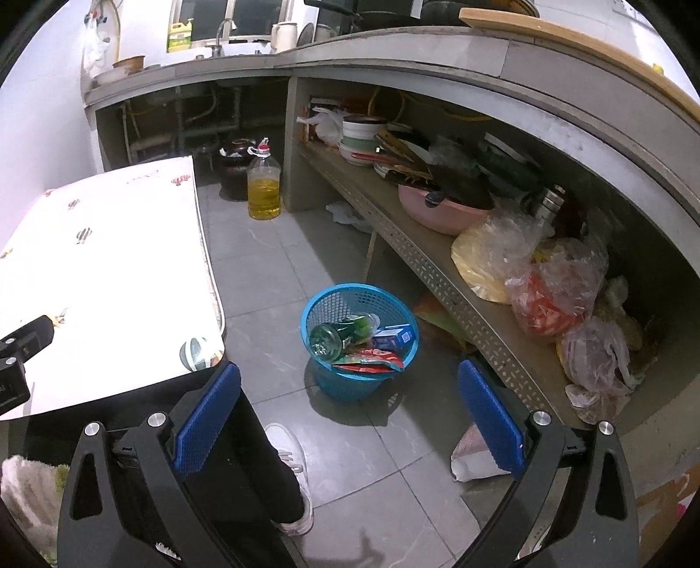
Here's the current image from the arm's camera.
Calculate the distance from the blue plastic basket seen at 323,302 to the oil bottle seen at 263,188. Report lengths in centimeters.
roughly 76.6 cm
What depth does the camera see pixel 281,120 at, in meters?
Approximately 1.406 m.
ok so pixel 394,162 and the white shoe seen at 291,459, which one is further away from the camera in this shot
Pixel 394,162 sits farther back.
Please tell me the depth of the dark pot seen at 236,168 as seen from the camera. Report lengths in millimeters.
That's 1160 mm.
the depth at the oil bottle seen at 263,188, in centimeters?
Roughly 112.2 cm from the viewpoint.
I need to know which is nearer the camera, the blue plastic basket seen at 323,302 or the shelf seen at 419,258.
The shelf, by the look of it.
